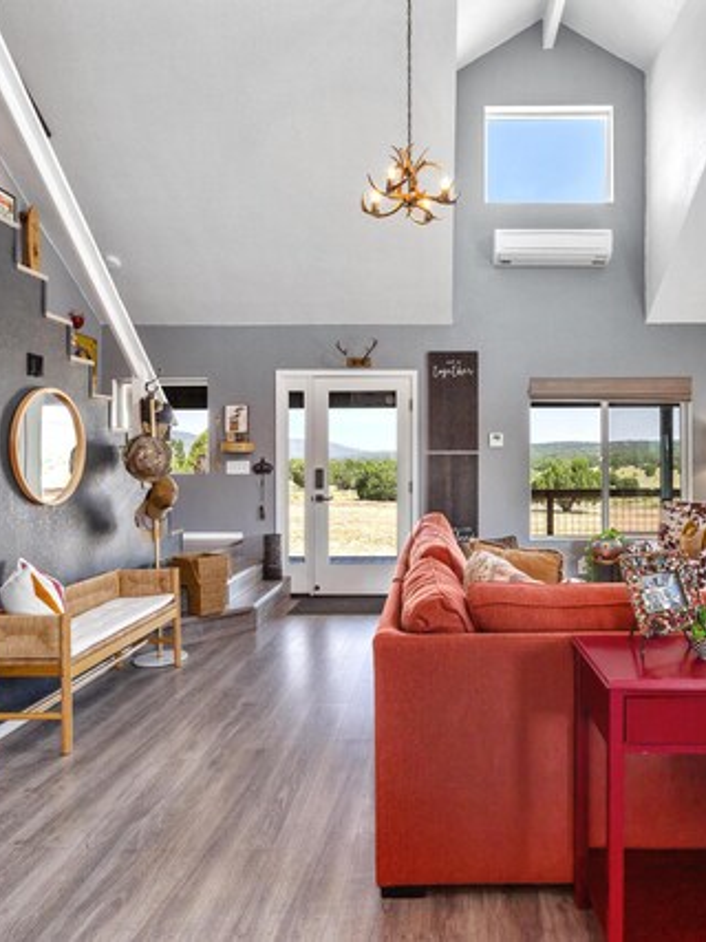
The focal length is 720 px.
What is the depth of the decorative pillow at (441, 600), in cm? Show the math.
Opposite edges: (432, 558), (432, 633)
Actual span ≈ 21.9 cm
Span in the image = 633 − 558 = 75 px
Distance = focal length × actual span ÷ span in the image = 720 × 21.9 ÷ 75 = 210.2 cm
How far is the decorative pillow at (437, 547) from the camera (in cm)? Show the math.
Opposite edges: (428, 513), (462, 580)
Actual span ≈ 33.0 cm
Span in the image = √((462 − 428)² + (580 − 513)²) = 75 px
Distance = focal length × actual span ÷ span in the image = 720 × 33.0 ÷ 75 = 316.8 cm
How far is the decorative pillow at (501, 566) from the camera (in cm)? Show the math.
Opposite edges: (463, 582), (536, 579)
Actual span ≈ 31.3 cm
Span in the image = √((536 − 463)² + (582 − 579)²) = 73 px
Distance = focal length × actual span ÷ span in the image = 720 × 31.3 ÷ 73 = 308.7 cm
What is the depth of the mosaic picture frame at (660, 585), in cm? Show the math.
Opposite edges: (649, 543), (649, 638)
Actual span ≈ 25.4 cm
Span in the image = 638 − 543 = 95 px
Distance = focal length × actual span ÷ span in the image = 720 × 25.4 ÷ 95 = 192.5 cm
